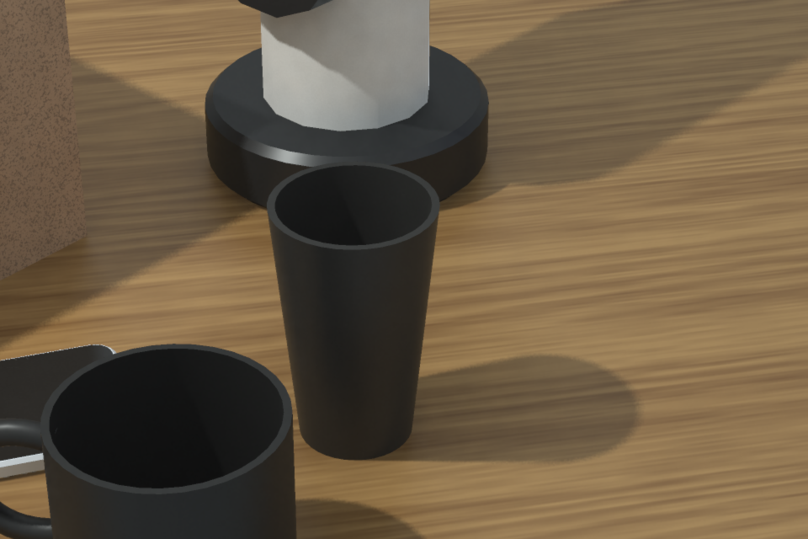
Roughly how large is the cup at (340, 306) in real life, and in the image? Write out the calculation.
Actual size: about 11.6 cm
Opposite edges: (322, 453), (358, 161)
Size in pixels = sqrt((358 - 322)^2 + (453 - 161)^2) = 294 px
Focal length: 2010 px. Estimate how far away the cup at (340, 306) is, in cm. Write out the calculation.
Depth = focal length * actual size / size in pixels = 2010 * 11.6 / 294 = 79.3 cm
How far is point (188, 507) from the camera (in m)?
0.663
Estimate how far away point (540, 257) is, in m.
0.923
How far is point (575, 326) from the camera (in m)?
0.876
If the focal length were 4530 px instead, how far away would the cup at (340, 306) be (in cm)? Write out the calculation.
Depth = focal length * actual size / size in pixels = 4530 * 11.6 / 294 = 178.7 cm
